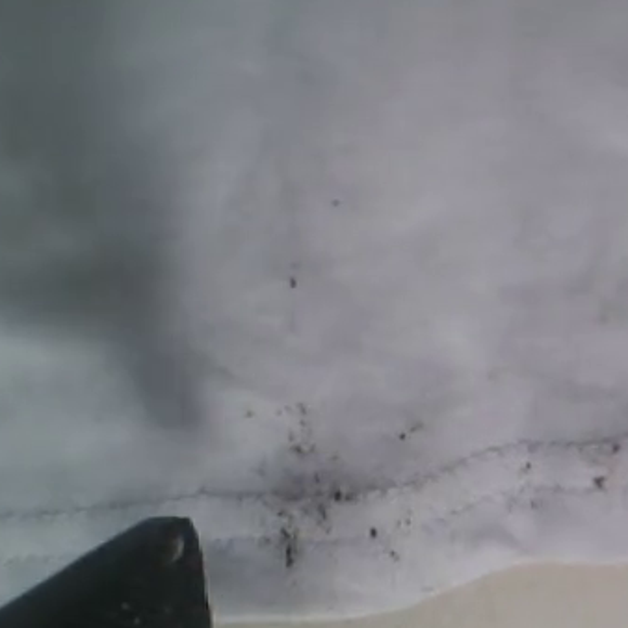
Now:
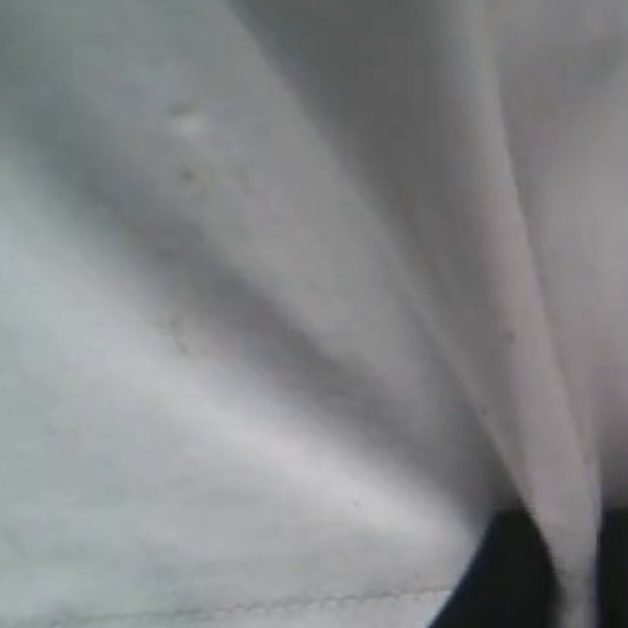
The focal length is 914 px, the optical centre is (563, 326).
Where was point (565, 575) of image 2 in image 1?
moved
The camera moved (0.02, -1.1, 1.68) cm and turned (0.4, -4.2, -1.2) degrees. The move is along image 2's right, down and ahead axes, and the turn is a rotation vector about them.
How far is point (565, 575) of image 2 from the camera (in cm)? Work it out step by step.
In image 1: it moved, so can't triangulate
Depth ≈ 10.0 cm
